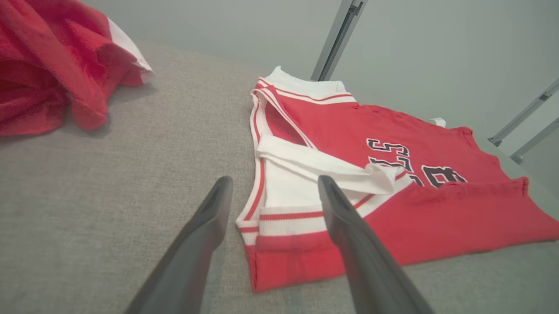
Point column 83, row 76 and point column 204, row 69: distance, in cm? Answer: Around 16.2 cm, point to point.
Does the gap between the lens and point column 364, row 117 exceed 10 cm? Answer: yes
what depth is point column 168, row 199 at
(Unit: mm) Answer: I'd say 142 mm.
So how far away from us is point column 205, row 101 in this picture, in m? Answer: 0.230 m.
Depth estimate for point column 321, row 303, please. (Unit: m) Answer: It's roughly 0.128 m from the lens.
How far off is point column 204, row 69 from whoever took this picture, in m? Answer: Close to 0.293 m.
